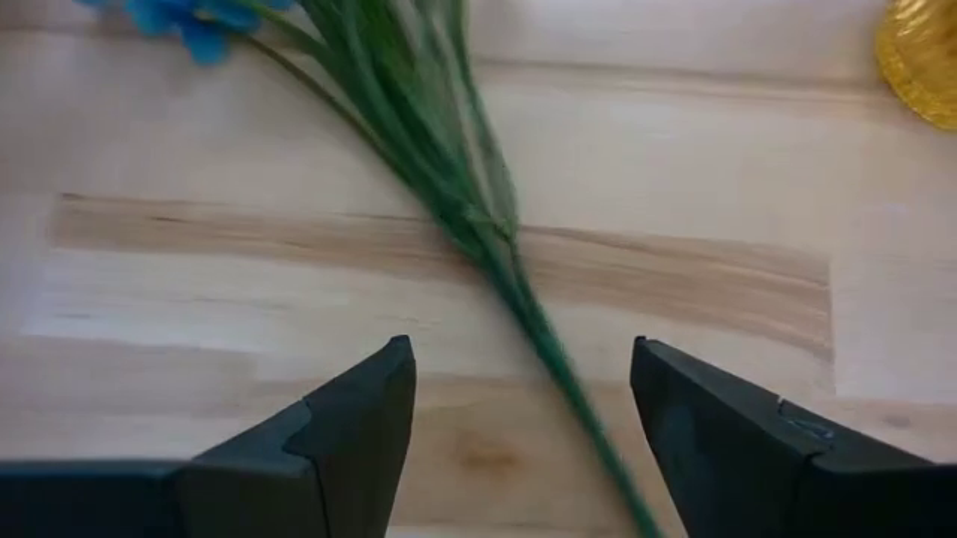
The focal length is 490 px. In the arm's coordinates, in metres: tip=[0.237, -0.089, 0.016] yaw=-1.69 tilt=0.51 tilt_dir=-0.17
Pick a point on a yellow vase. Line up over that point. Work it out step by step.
Yellow vase: pixel (918, 29)
Going straight down, the gripper lands at: (515, 356)
Gap right in the picture: about 0.119 m
Gap up in the picture: about 0.094 m
Picture right, in the arm's axes = (cos(yaw), sin(yaw)) = (cos(-1.69), sin(-1.69)) = (-0.119, -0.993)
Picture up, in the arm's axes = (-sin(yaw), cos(yaw)) = (0.993, -0.119)
Move = gap right * picture right + gap up * picture up = 0.119 * (-0.119, -0.993) + 0.094 * (0.993, -0.119) = (0.079, -0.129) m
Goal = tip + move = (0.237, -0.089) + (0.079, -0.129) = (0.316, -0.218) m
Length of the move = sqrt(0.079^2 + (-0.129)^2) = 0.151 m
Already lined up (within 0.02 m)? 0.151 >= 0.02, so no
